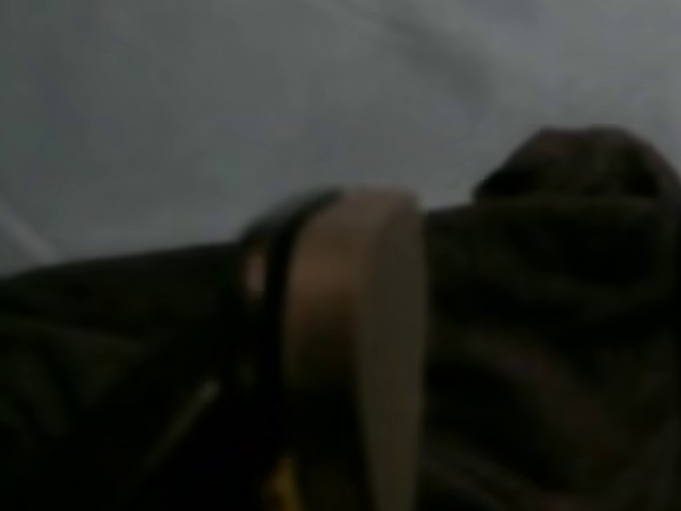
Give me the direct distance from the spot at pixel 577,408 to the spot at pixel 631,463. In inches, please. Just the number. 0.7
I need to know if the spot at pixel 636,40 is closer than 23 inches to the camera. Yes.
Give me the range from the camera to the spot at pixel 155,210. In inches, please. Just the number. 12.9
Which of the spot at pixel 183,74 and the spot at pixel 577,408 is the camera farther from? spot at pixel 183,74
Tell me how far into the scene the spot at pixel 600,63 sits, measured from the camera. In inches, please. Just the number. 12.0
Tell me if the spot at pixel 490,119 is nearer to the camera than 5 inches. No.
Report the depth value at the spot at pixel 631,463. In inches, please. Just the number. 8.5
